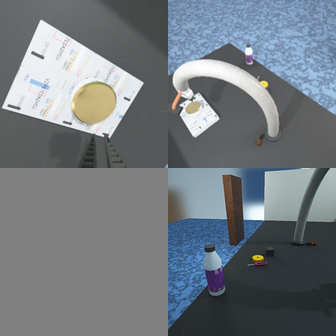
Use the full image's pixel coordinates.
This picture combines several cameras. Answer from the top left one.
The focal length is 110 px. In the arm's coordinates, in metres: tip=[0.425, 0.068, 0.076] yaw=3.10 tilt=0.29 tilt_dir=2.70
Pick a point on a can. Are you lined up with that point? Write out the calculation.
Can: at (92, 100)
Going straight down, the gripper lands at: (88, 109)
Gap right in the image ≈ 0.008 m
Gap up in the image ≈ 0.016 m
Image right, in the arm's axes = (cos(yaw), sin(yaw)) = (cos(3.10), sin(3.10)) = (-0.999, 0.042)
Image up, in the arm's axes = (-sin(yaw), cos(yaw)) = (-0.042, -0.999)
Move = gap right × image right + gap up × image up = 0.008 × (-0.999, 0.042) + 0.016 × (-0.042, -0.999) = (-0.009, -0.016) m
Target = tip + move = (0.425, 0.068) + (-0.009, -0.016) = (0.416, 0.052) m
Length of the move = √((-0.009)² + (-0.016)²) = 0.018 m
Lined up (within 0.02 m)? 0.018 < 0.02, so yes
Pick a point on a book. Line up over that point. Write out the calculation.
Book: at (59, 78)
Going straight down, the gripper lands at: (88, 109)
Gap right in the image ≈ -0.048 m
Gap up in the image ≈ 0.050 m
Image right, in the arm's axes = (cos(yaw), sin(yaw)) = (cos(3.10), sin(3.10)) = (-0.999, 0.042)
Image up, in the arm's axes = (-sin(yaw), cos(yaw)) = (-0.042, -0.999)
Move = gap right × image right + gap up × image up = -0.048 × (-0.999, 0.042) + 0.050 × (-0.042, -0.999) = (0.046, -0.052) m
Target = tip + move = (0.425, 0.068) + (0.046, -0.052) = (0.471, 0.016) m
Length of the move = √(0.046² + (-0.052)²) = 0.069 m
Already lined up (within 0.02 m)? 0.069 ≥ 0.02, so no
